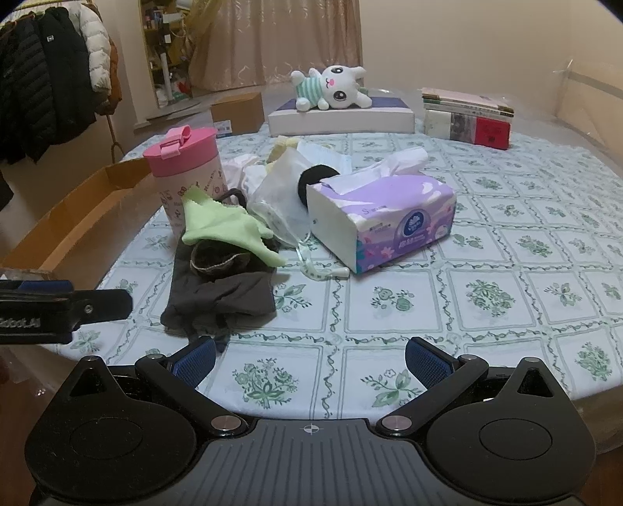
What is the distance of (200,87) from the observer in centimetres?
199.7

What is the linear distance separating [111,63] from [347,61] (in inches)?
62.60

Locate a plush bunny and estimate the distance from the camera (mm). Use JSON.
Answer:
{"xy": [331, 88], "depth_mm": 595}

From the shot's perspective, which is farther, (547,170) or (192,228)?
(547,170)

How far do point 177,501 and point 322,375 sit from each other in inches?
7.27

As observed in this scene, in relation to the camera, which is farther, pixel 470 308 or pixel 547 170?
pixel 547 170

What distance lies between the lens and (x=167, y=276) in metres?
0.313

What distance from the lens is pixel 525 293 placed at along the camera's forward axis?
0.236 metres

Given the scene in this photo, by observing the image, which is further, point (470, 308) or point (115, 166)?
point (115, 166)

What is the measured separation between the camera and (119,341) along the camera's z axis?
9.45 inches

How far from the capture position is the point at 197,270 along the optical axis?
25.2 cm

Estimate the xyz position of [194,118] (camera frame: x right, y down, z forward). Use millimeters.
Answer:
(-497, -651, 1062)

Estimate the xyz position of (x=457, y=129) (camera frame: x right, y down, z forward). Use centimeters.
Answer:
(35.9, -34.0, 58.5)

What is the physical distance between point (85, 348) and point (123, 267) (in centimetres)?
13.5

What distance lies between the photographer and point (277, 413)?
0.188 m

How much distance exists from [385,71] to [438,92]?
0.837 metres

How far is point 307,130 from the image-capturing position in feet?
2.156

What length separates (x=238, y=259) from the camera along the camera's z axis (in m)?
0.255
